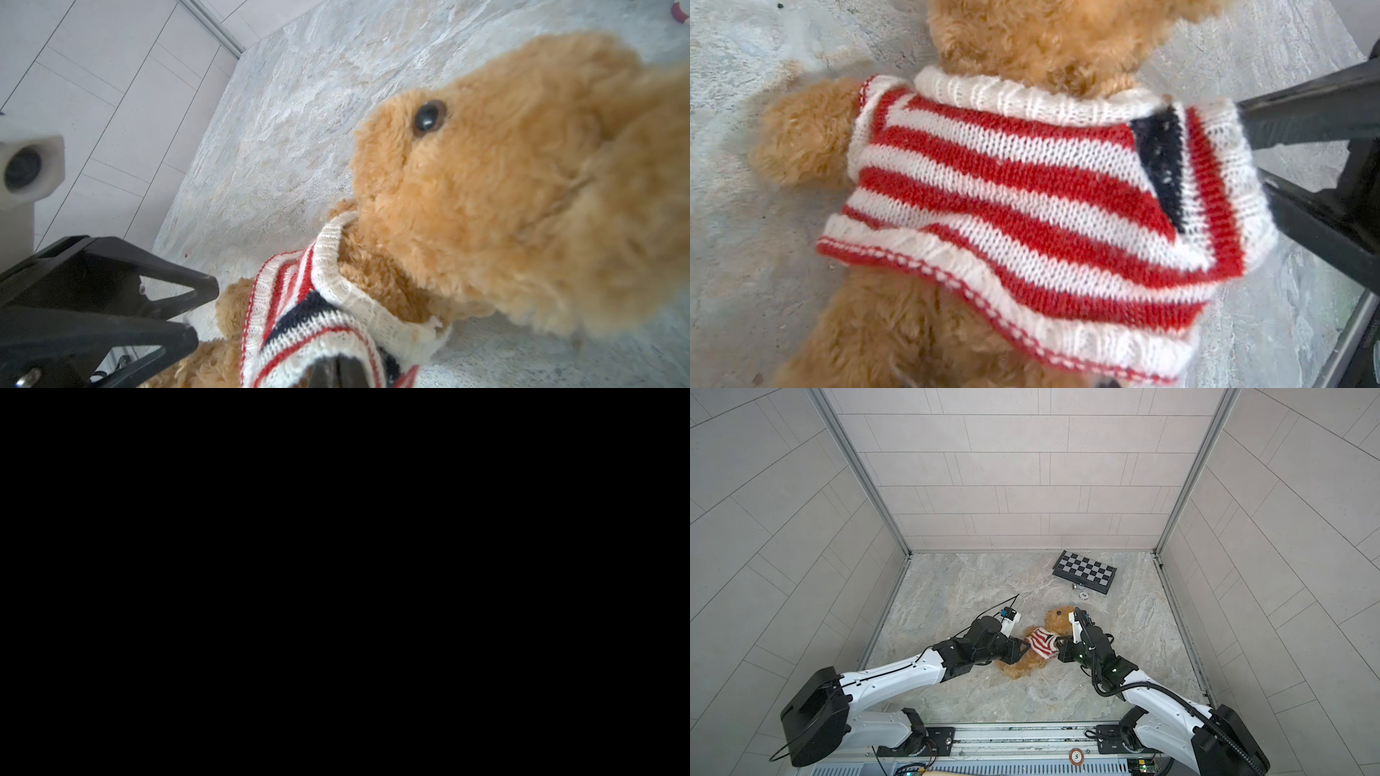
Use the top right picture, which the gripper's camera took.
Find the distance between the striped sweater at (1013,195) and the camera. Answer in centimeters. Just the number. 13.5
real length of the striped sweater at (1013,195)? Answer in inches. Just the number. 5.3
